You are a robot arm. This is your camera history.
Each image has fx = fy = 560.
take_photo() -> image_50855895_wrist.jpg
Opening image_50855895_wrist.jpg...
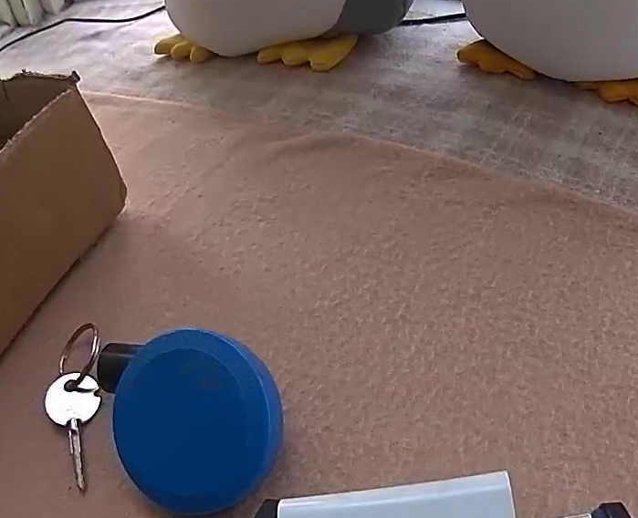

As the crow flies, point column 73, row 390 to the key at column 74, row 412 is 0.009 m.
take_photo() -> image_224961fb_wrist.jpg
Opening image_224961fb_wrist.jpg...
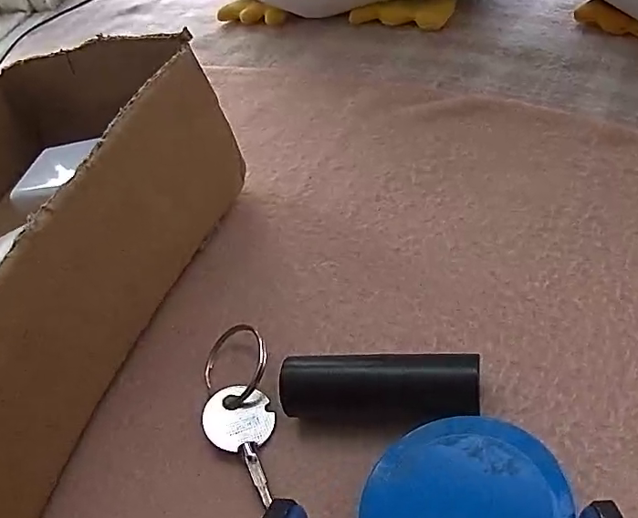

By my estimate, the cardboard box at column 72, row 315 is 0.153 m from the camera.
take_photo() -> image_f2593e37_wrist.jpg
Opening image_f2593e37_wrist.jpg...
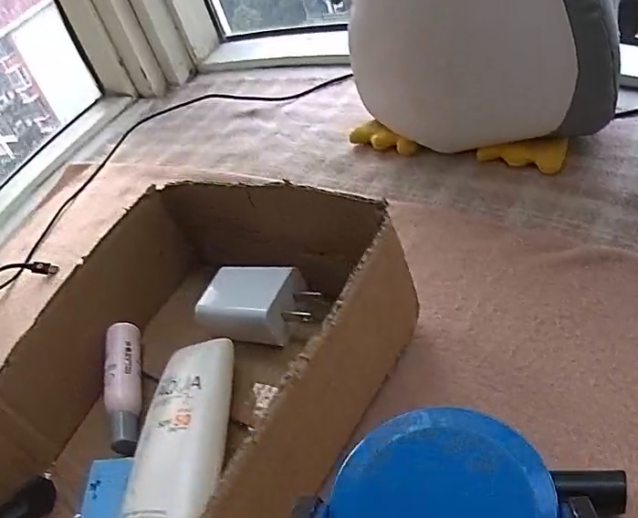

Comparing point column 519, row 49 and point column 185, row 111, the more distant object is point column 185, row 111.
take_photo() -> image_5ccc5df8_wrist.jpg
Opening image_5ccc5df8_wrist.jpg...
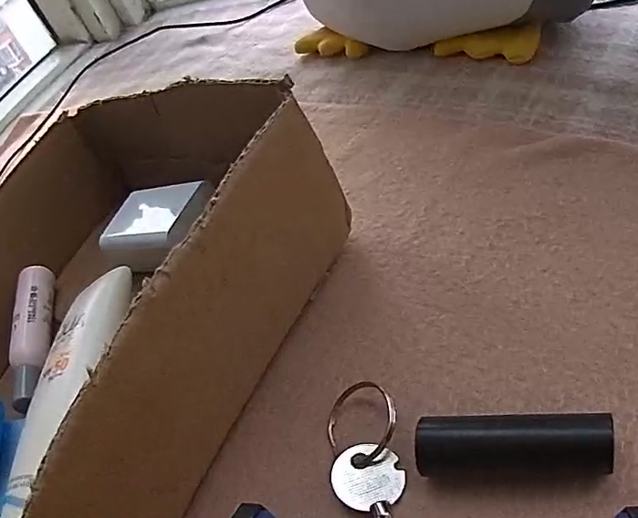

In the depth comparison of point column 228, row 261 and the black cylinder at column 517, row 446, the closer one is the black cylinder at column 517, row 446.
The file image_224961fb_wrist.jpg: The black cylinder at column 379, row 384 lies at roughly 0.138 m from the camera.
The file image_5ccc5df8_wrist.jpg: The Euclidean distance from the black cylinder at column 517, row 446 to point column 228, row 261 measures 0.092 m.
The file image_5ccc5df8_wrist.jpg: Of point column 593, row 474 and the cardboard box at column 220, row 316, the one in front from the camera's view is point column 593, row 474.
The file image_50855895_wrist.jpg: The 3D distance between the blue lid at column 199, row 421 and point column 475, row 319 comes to 0.089 m.
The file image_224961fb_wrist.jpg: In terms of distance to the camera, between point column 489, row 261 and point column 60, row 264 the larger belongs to point column 489, row 261.
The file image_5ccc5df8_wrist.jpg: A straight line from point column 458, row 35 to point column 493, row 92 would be 0.052 m long.
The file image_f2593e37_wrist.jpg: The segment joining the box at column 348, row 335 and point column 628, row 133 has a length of 0.252 m.
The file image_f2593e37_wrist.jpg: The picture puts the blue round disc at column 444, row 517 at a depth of 0.099 m.
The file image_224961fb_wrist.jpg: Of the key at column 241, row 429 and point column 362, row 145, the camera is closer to the key at column 241, row 429.
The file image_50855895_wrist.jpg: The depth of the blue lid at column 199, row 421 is 0.137 m.
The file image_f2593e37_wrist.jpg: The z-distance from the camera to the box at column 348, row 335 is 0.201 m.
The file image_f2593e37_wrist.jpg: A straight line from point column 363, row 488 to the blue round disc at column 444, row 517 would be 0.017 m long.
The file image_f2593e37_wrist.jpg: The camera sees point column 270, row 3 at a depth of 0.566 m.
